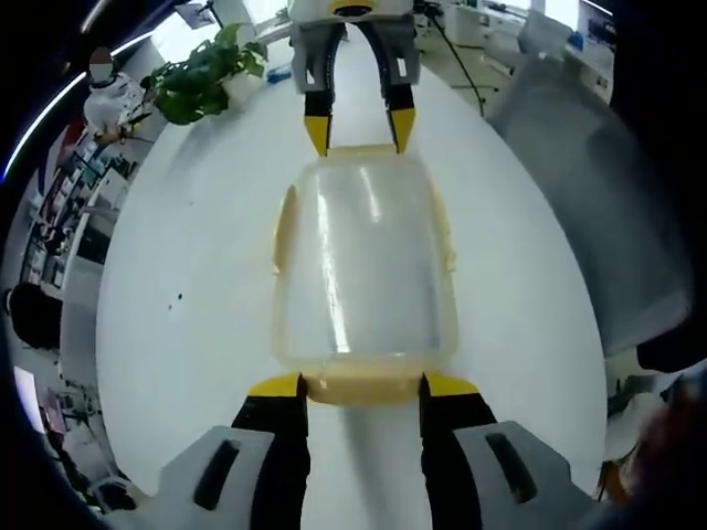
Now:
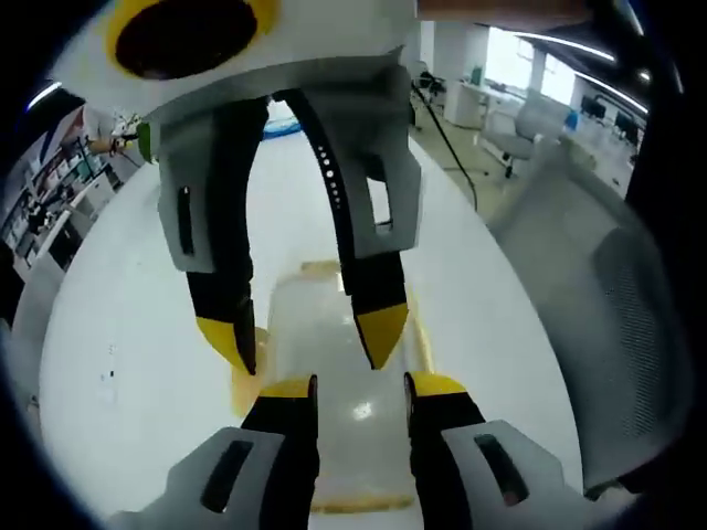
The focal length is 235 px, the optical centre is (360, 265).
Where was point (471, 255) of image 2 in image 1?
[476, 141]
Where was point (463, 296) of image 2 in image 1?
[473, 168]
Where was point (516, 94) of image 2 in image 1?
[517, 13]
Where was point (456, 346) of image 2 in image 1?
[472, 201]
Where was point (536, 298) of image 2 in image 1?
[537, 176]
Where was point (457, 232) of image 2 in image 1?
[463, 126]
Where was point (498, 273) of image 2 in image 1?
[500, 154]
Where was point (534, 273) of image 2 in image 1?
[532, 157]
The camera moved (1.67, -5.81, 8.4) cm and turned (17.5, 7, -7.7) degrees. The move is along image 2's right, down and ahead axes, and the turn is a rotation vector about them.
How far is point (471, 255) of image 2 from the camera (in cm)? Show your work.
Same point in image 1: (476, 141)
Lens distortion: too large to triangulate
Depth ≈ 28.8 cm
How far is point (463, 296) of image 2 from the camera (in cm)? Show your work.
Same point in image 1: (473, 168)
Lens distortion: too large to triangulate
Depth ≈ 24.9 cm
